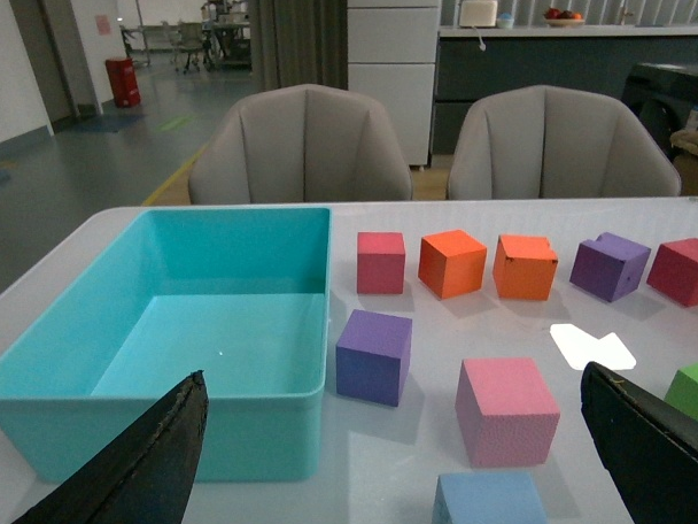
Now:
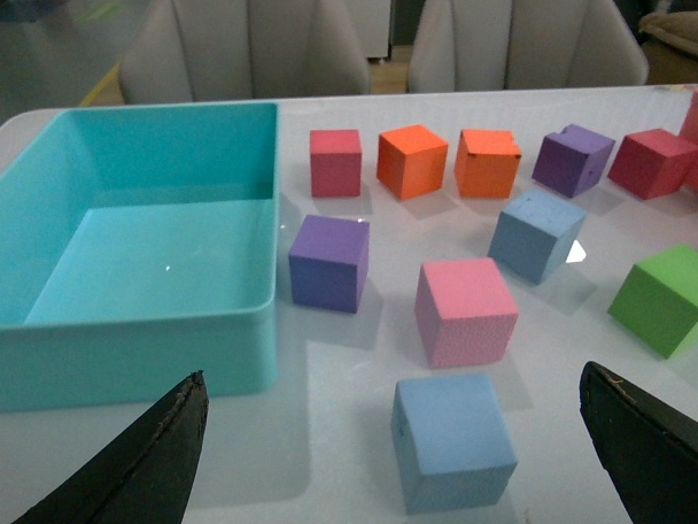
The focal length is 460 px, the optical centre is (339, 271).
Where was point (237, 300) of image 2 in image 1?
[285, 385]
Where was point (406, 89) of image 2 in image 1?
[446, 196]
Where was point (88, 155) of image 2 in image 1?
[160, 248]
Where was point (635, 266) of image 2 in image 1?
[679, 371]
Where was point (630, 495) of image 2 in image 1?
on the gripper
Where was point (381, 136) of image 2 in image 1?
[423, 239]
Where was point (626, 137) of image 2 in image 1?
[661, 245]
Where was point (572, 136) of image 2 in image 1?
[607, 243]
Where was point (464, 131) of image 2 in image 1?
[501, 236]
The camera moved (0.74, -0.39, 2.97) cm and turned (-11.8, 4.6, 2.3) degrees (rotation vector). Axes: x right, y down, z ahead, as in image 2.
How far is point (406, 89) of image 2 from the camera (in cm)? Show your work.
In image 1: (446, 196)
Lens distortion: small
Without the rotation = (446, 196) rotated by (11.8, -4.6, -2.3) degrees = (407, 92)
Parallax in y = 92 − 89 = 3 px, too small to triangulate
Estimated depth ≈ 90.5 cm
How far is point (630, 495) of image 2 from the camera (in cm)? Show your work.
In image 1: it moves with the camera, so can't triangulate
Estimated depth ≈ 8.6 cm
